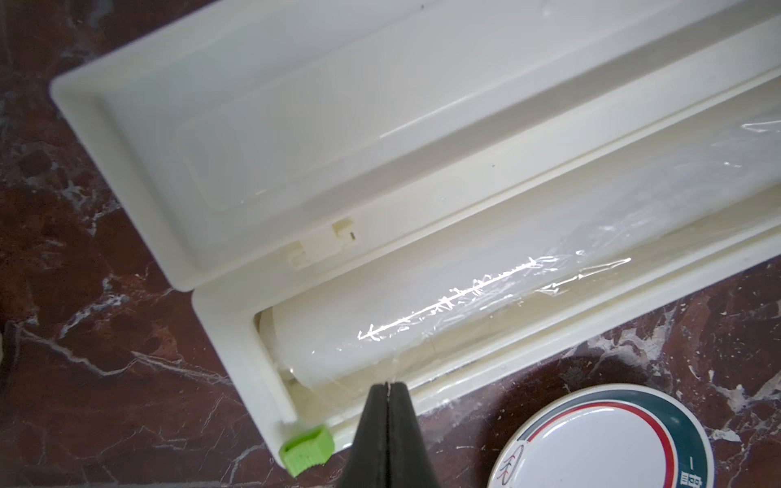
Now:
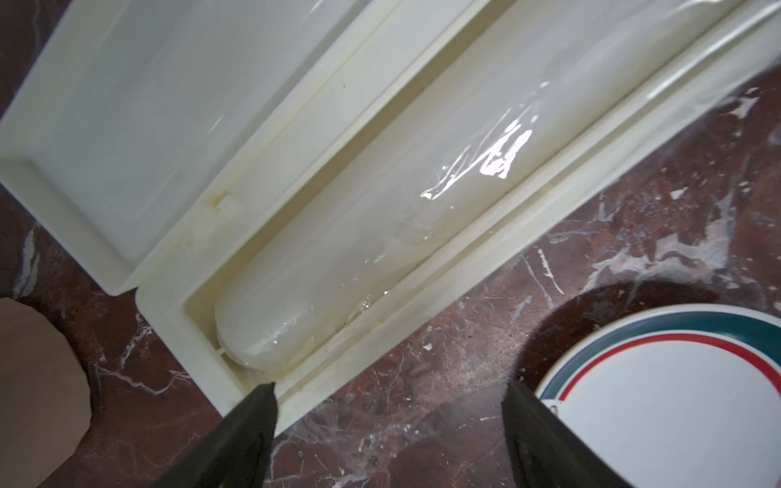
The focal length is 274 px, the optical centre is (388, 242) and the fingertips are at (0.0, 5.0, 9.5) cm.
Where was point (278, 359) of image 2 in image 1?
[332, 379]
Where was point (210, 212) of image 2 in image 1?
[332, 236]
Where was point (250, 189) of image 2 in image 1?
[369, 225]
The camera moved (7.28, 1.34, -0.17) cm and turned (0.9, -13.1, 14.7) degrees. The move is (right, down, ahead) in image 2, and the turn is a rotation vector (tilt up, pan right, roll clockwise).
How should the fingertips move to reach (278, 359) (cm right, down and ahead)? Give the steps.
Match in image 1: (332, 379)
Lens distortion: small
With the camera's turn undone = (332, 379) rotated by (-0.9, 13.1, -14.7) degrees = (432, 385)
Shift in x = 432 - 278 = 154 px
Pixels from centre = 432 - 388 = 44 px
Depth = (focal length · move right - pixels from centre · move ahead) / shift = (274 · 7.28 - 44 · (-0.17)) / 154 = (1994.72 - (-7.48)) / 154 = 2002.2 / 154 = 13.0 cm
Right of the camera ≈ -5.2 cm
Down from the camera ≈ 5.2 cm
Offset = (right, down, depth) - fingertips = (-5.2, 5.2, 13.0) - (0.0, 5.0, 9.5) = (-5.2, 0.2, 3.5) cm
Would the fingertips close on that exact spot? no
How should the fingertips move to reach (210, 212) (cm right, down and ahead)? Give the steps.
Match in image 1: (332, 236)
Lens distortion: small
With the camera's turn undone = (332, 236) rotated by (-0.9, 13.1, -14.7) degrees = (396, 247)
Shift in x = 396 - 210 = 186 px
Pixels from centre = 396 - 388 = 8 px
Depth = (focal length · move right - pixels from centre · move ahead) / shift = (274 · 7.28 - 8 · (-0.17)) / 186 = (1994.72 - (-1.36)) / 186 = 1996.08 / 186 = 10.7 cm
Right of the camera = (x - centre x) · depth / focal length = (210 - 388) · 10.7 / 274 = -7.0 cm
Down from the camera = (y - centre y) · depth / focal length = (212 - 242) · 10.7 / 274 = -1.2 cm
Offset = (right, down, depth) - fingertips = (-7.0, -1.2, 10.7) - (0.0, 5.0, 9.5) = (-7.0, -6.2, 1.2) cm
Would the fingertips close on that exact spot? no
